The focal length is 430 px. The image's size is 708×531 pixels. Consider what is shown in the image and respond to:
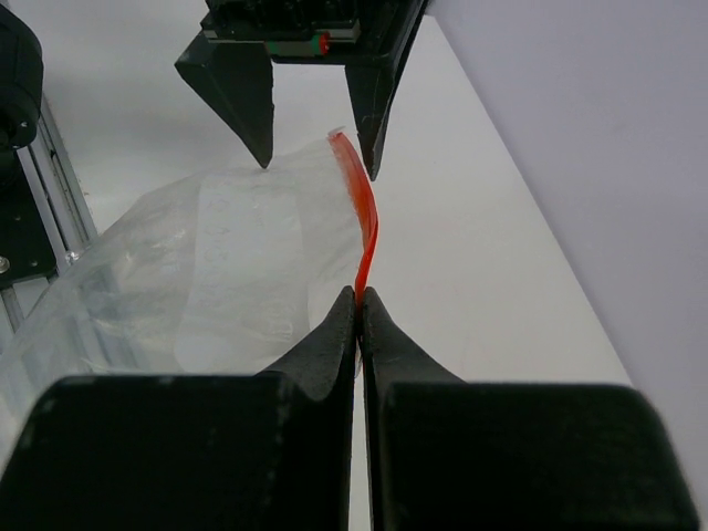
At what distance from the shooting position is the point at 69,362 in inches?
13.07

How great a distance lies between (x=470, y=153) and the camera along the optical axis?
0.732 metres

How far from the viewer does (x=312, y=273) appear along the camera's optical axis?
472mm

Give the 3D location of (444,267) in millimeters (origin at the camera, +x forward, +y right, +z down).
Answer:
(593, 116, -1)

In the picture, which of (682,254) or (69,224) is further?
(682,254)

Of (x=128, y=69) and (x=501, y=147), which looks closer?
(x=128, y=69)

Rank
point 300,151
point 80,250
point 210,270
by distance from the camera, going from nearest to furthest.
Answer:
1. point 80,250
2. point 210,270
3. point 300,151

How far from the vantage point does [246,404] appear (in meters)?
0.039

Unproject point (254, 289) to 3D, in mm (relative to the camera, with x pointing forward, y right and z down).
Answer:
(436, -105, 21)

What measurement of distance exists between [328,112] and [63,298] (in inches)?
15.26

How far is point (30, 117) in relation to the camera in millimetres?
268

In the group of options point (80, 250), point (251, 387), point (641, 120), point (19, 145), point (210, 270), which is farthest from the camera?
point (641, 120)

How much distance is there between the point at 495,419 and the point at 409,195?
23.10 inches

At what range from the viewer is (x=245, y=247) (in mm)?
445

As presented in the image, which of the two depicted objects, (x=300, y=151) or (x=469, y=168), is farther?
(x=469, y=168)

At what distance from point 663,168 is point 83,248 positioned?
0.741 meters

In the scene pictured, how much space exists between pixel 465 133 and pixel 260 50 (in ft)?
1.802

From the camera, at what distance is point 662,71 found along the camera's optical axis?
23.70 inches

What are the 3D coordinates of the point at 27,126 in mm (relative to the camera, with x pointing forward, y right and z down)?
(272, -211, -90)

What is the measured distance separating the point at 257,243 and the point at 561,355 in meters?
0.493

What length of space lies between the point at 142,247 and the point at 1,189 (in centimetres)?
10.9

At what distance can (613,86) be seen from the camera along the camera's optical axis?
650 mm

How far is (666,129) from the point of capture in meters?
0.614
